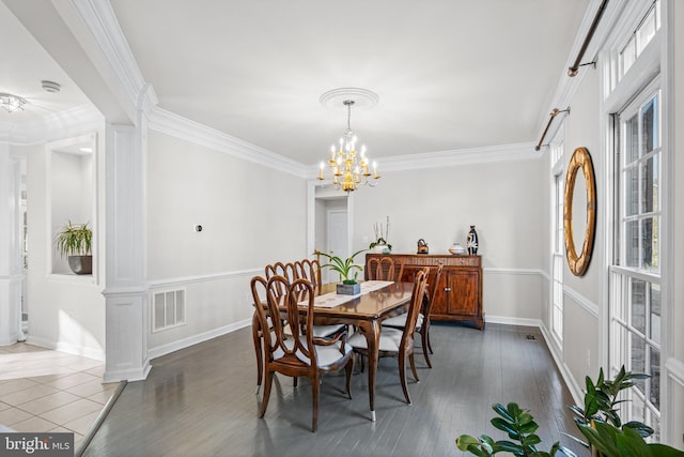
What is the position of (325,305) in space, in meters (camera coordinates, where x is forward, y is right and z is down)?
(3.06, -0.14, 0.63)

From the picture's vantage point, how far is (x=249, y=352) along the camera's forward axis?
167 inches

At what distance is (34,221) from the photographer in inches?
178

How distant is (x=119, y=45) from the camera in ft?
8.64

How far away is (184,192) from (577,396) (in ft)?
14.3

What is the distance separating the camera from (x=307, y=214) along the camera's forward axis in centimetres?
710

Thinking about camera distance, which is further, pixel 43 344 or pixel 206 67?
pixel 43 344

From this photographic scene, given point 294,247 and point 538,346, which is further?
point 294,247

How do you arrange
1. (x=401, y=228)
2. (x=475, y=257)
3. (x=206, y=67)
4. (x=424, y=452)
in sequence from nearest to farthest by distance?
(x=424, y=452) < (x=206, y=67) < (x=475, y=257) < (x=401, y=228)

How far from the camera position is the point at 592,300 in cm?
262

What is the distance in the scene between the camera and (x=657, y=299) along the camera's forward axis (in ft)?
5.91

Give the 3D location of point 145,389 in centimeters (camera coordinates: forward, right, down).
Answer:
(322, -168, 138)

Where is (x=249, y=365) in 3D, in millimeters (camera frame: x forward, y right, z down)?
(3814, -941, 1393)

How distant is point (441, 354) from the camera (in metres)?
4.16

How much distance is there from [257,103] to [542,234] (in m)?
4.23

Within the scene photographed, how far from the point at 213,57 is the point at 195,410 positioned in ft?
8.80

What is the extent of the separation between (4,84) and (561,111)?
4972 mm

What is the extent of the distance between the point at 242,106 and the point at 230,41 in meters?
1.29

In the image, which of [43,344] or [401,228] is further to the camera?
[401,228]

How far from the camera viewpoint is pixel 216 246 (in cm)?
493

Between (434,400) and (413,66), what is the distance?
2.68 meters

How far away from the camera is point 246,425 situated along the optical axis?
2.59 m

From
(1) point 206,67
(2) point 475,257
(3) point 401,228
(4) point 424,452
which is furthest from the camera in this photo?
(3) point 401,228
